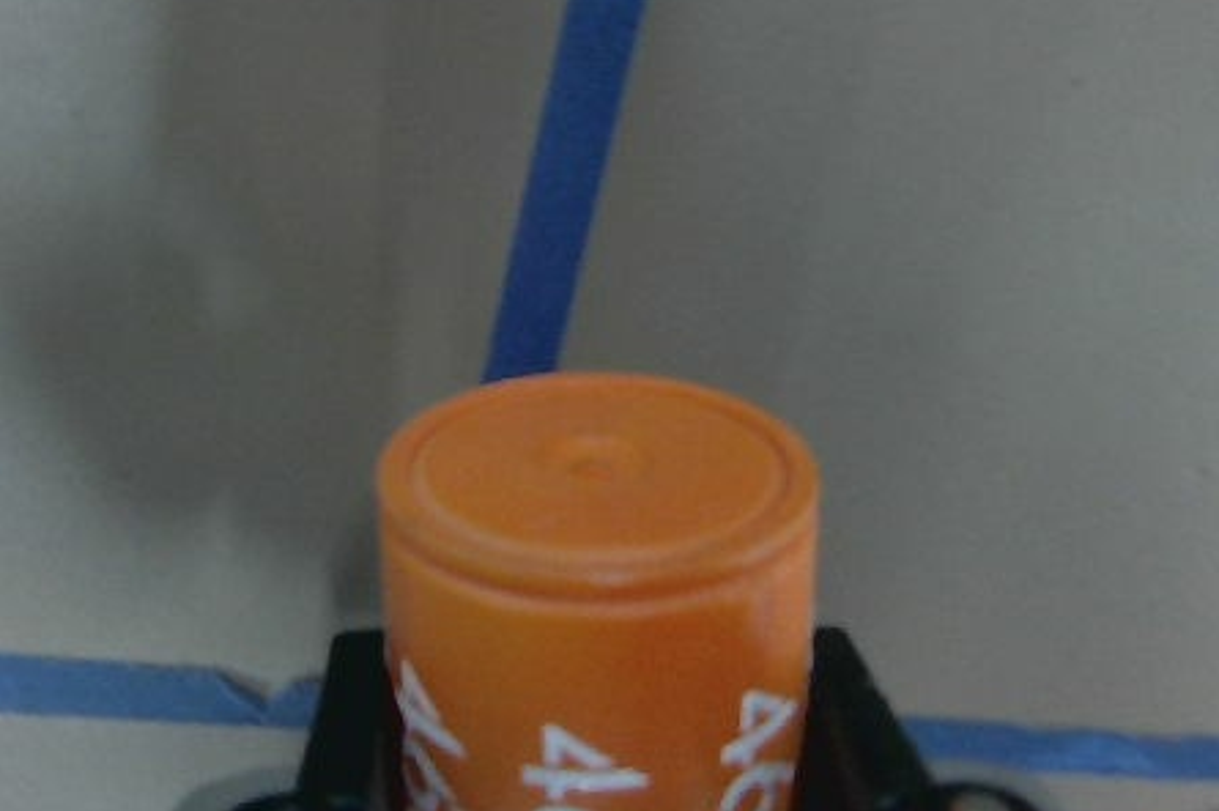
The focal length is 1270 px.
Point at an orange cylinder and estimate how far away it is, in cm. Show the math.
Pixel: (598, 538)
Edges: (390, 637), (809, 637)
Size in pixels = 809 − 390 = 419 px
True size ≈ 4.3 cm
Depth = focal length × true size / size in pixels = 1270 × 4.3 / 419 = 13.0 cm
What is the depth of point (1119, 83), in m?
0.178
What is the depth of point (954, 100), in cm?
17.4
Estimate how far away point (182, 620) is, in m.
0.183
